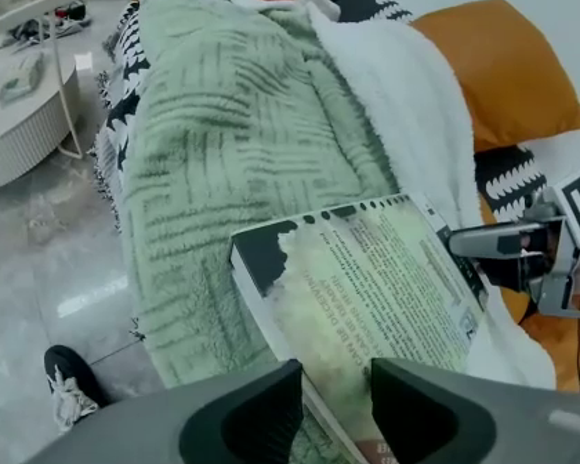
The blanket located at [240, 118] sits 212 millimetres from the camera.
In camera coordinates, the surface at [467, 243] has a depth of 170 millimetres.
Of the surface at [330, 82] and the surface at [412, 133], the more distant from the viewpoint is the surface at [330, 82].
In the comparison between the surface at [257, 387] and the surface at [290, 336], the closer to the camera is the surface at [257, 387].
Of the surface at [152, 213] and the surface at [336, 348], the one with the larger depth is the surface at [152, 213].
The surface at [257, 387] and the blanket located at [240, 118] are 232 millimetres apart.
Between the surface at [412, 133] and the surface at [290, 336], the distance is 314 millimetres.
